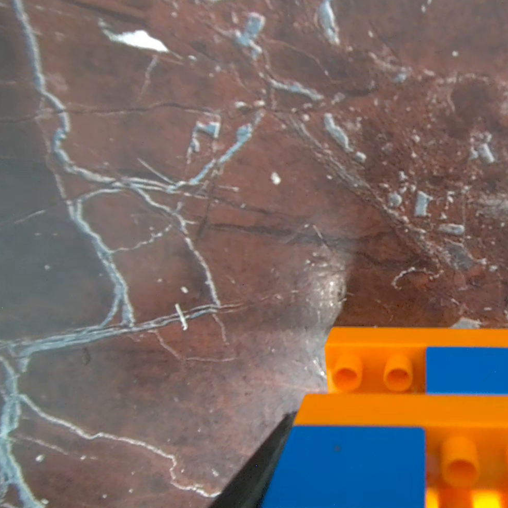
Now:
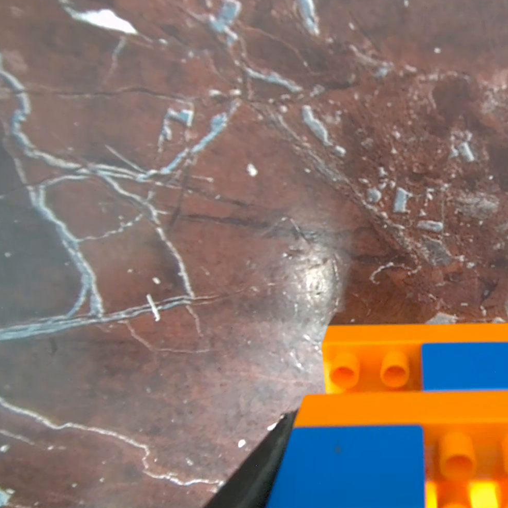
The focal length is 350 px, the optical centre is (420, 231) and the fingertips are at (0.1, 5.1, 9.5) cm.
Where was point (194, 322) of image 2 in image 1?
[220, 331]
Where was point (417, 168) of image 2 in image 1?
[437, 171]
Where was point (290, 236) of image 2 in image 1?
[312, 243]
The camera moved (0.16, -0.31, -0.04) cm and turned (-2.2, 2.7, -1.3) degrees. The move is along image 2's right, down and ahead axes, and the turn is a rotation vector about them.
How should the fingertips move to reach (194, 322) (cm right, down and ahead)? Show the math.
Match in image 1: (220, 331)
Lens distortion: small
With the camera's turn undone = (220, 331) rotated by (2.2, -2.7, 1.3) degrees = (198, 314)
Parallax in y = 314 - 322 = -8 px, too small to triangulate
Estimated depth ≈ 11.9 cm
Right of the camera ≈ -7.7 cm
Down from the camera ≈ 2.9 cm
From the fingertips = (right, down, depth) - fingertips = (-7.7, 2.9, 11.9) - (0.1, 5.1, 9.5) = (-7.8, -2.2, 2.4) cm
Would the fingertips close on that exact spot? no
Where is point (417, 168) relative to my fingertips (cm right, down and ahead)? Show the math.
Match in image 1: (437, 171)
Lens distortion: small
With the camera's turn undone = (437, 171) rotated by (2.2, -2.7, 1.3) degrees = (422, 157)
Parallax in y = 157 - 168 = -11 px
Pixels from centre = 157 - 231 = -74 px
Depth = (focal length * move down - pixels from centre * move ahead) / parallax = (350 * (-0.31) - (-74) * (-0.04)) / (-11) = (-108.5 - 2.96) / (-11) = -111.46 / (-11) = 10.1 cm
Right of the camera = (x - centre x) * depth / focal length = (417 - 420) * 10.1 / 350 = -0.1 cm
Down from the camera = (y - centre y) * depth / focal length = (168 - 231) * 10.1 / 350 = -1.8 cm
From the fingertips = (right, down, depth) - fingertips = (-0.1, -1.8, 10.1) - (0.1, 5.1, 9.5) = (-0.2, -6.9, 0.6) cm
Would the fingertips close on that exact spot? no
